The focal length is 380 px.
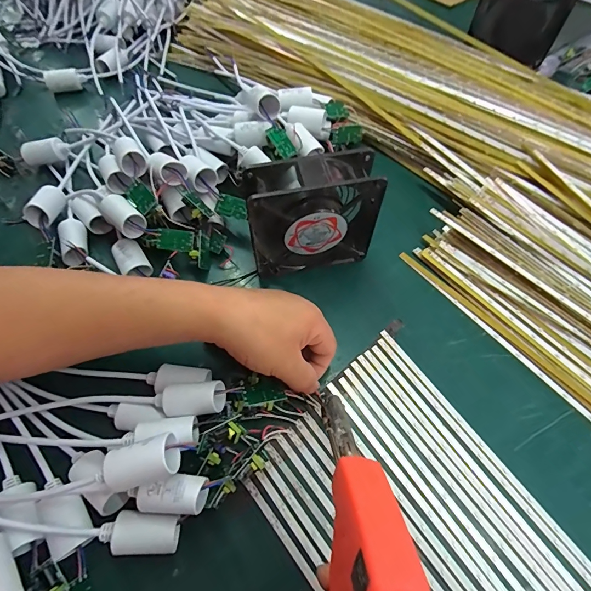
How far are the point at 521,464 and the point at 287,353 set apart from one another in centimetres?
21.8

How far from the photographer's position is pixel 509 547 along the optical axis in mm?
286

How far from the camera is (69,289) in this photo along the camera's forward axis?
0.27 metres

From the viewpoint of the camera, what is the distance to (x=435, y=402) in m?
0.34

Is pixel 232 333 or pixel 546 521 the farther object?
pixel 546 521

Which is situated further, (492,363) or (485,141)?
(485,141)

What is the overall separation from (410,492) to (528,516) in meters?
0.09

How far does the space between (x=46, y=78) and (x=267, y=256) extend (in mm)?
489

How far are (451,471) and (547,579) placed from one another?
0.09 meters

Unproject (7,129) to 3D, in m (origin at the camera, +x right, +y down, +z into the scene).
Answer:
(-0.405, -0.235, 0.531)

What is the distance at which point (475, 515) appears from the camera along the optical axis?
29.6 cm

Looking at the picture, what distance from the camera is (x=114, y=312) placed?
268mm

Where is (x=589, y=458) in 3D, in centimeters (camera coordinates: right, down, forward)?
(24.9, 13.8, 31.9)

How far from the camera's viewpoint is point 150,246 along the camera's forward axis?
40.9cm

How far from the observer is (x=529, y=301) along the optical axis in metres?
0.37

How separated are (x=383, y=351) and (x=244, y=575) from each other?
0.21 m

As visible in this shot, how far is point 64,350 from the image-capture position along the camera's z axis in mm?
279

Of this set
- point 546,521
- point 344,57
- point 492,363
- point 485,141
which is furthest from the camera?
point 344,57

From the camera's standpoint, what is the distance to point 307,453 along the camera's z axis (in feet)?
1.04

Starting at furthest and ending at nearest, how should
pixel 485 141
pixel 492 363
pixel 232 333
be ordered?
pixel 485 141 → pixel 492 363 → pixel 232 333

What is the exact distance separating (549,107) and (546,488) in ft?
1.49

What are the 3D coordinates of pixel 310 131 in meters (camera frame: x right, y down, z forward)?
(0.018, -0.199, 0.459)

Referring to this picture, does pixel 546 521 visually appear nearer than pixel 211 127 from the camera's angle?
Yes
